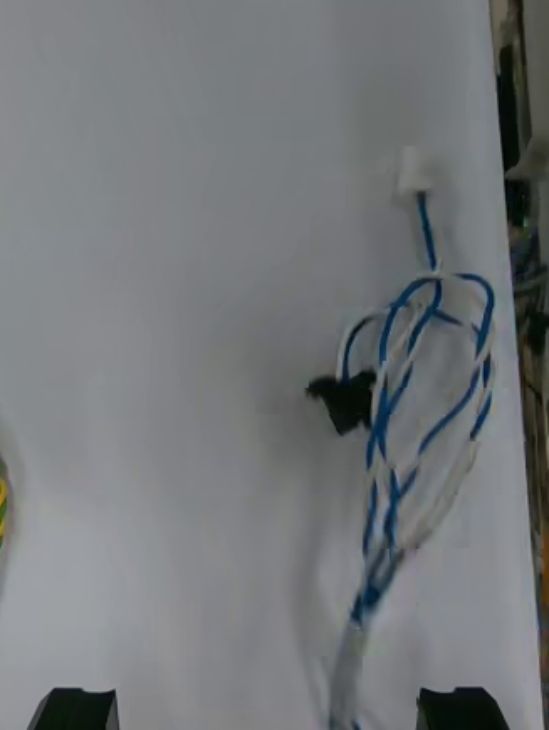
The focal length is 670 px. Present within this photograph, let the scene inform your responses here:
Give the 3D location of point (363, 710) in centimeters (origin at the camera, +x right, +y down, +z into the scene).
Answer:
(1.9, 7.6, 14.2)

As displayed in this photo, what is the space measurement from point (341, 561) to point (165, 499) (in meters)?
0.04

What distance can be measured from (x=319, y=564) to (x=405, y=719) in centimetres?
4.2

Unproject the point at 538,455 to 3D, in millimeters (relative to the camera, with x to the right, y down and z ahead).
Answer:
(49, 17, 124)

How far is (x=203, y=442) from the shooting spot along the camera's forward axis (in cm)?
13.0

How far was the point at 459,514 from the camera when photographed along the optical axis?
0.424 ft

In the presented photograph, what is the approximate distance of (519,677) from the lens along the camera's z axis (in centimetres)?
13.7

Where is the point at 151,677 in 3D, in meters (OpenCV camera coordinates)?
(-0.027, 0.070, 0.144)

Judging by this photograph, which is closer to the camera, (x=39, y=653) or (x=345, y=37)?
(x=345, y=37)

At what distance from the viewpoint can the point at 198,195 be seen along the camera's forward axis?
0.389ft

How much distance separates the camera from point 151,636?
5.58 inches

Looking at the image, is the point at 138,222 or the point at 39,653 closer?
the point at 138,222

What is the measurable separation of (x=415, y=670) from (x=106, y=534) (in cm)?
7.1

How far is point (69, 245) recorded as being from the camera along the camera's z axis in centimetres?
12.3

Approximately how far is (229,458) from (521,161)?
0.246 ft

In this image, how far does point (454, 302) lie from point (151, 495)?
0.229ft

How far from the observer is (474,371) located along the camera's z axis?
0.12 m

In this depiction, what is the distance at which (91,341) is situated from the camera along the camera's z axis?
0.415 feet

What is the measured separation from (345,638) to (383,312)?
0.228 feet

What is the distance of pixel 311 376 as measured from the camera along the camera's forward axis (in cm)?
12.5
